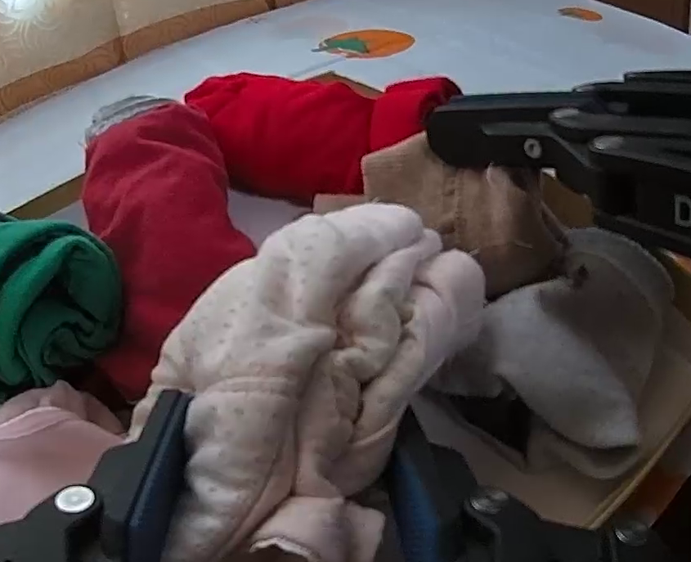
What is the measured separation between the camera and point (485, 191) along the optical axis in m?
0.14

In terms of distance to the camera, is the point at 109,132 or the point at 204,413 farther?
the point at 109,132

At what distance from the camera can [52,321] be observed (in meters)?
0.13

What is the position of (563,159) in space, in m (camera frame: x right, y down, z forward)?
(0.052, -0.028, 0.109)

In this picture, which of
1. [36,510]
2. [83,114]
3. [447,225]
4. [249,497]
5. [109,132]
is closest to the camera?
[36,510]

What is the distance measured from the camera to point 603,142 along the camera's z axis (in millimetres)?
95

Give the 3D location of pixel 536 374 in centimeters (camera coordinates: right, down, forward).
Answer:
(4.8, 2.3, 11.7)

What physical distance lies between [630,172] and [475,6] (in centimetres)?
45.8

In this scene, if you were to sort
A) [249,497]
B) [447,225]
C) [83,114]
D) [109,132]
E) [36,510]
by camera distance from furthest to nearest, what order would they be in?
[83,114], [109,132], [447,225], [249,497], [36,510]

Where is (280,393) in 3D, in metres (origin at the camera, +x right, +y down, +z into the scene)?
(-0.012, 0.021, 0.093)

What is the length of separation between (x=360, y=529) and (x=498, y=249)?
0.08 m

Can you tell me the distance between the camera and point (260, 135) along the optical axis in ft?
0.70

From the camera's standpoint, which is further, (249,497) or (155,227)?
(155,227)

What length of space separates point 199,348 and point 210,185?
0.09 metres

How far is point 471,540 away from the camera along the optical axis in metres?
0.07

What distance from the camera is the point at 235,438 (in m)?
0.09

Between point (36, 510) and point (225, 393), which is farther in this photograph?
point (225, 393)

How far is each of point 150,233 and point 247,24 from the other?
0.42 meters

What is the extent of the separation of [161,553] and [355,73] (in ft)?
1.10

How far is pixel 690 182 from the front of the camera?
0.07 metres

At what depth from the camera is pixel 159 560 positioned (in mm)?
76

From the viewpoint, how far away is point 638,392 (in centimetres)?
12.2

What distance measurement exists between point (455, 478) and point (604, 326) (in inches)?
2.78
